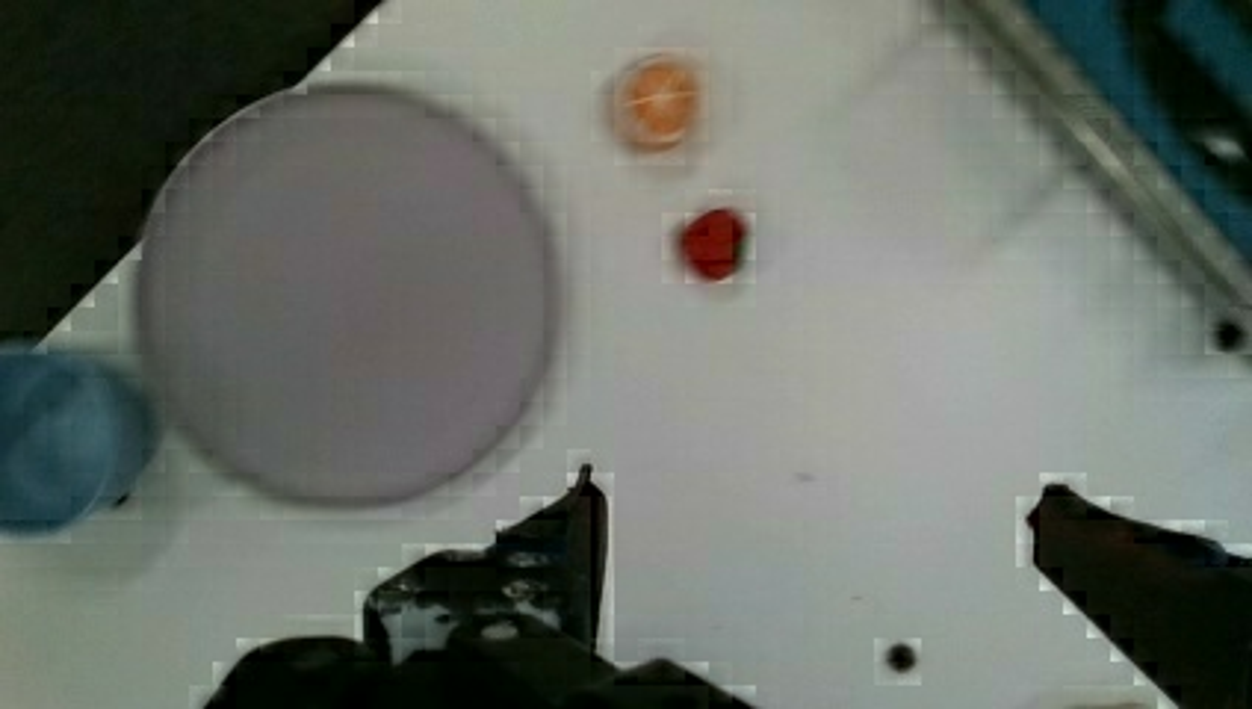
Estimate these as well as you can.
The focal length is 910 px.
[request] the large lilac plate, width
[reply] 0.247 m.
[request] what depth is the blue cup at
[reply] 0.521 m.
[request] Am I right that the small round red fruit is wider than 0.02 m? Return a boolean.
[reply] True
